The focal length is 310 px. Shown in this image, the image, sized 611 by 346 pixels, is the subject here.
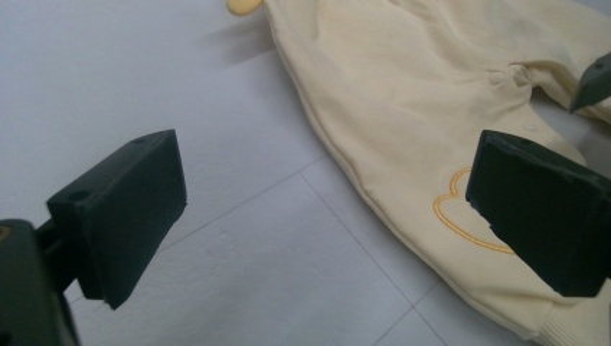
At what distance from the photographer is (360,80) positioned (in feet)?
0.72

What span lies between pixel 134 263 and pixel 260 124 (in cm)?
14.0

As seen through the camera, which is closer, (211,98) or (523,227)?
(523,227)

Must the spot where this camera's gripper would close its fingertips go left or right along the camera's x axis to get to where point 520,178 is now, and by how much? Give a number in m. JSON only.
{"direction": "right", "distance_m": 0.047}

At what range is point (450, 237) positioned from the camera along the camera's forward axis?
0.504ft

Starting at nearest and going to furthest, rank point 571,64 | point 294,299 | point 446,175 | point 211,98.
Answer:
point 294,299, point 446,175, point 211,98, point 571,64

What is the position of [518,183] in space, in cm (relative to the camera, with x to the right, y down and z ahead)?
(5.1, 0.3, 7.5)

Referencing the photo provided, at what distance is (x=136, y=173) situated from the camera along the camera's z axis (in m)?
0.07

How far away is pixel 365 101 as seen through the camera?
19.6 cm

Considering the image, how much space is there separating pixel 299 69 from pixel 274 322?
0.460 feet

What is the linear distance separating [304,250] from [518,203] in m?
0.10

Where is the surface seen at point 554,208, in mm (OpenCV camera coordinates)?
(54, 8, 67)

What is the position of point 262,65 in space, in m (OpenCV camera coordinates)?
(-0.031, -0.079, 0.230)

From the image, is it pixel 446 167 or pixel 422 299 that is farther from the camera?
pixel 446 167

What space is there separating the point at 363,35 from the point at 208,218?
178 millimetres

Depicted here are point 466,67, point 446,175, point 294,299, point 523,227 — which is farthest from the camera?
point 466,67

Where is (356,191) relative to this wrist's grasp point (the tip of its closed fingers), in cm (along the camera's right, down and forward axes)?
(2.5, 1.5, 7.4)

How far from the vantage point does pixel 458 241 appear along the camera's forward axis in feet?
0.50

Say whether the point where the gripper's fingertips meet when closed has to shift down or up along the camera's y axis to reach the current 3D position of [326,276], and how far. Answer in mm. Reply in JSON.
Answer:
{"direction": "down", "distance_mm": 55}

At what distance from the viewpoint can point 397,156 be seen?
7.17 inches

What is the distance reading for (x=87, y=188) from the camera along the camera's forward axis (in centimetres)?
6.3

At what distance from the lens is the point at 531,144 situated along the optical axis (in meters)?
0.08

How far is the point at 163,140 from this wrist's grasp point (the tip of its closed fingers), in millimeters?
49

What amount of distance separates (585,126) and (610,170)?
0.131 ft

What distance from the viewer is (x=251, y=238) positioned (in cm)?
16.0

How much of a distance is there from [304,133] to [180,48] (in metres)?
0.12
